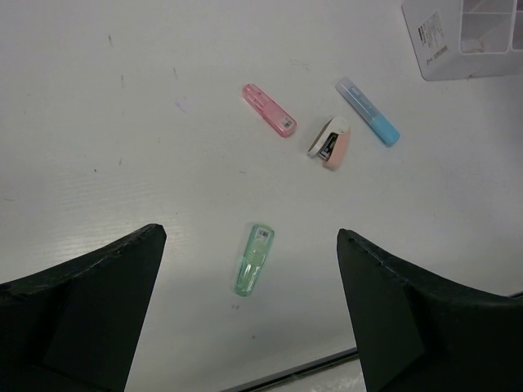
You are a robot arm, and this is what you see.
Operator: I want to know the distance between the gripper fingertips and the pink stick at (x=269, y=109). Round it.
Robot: 0.30 m.
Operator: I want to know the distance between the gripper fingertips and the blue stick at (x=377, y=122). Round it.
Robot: 0.36 m.
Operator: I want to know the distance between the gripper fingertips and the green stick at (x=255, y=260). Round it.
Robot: 0.23 m.
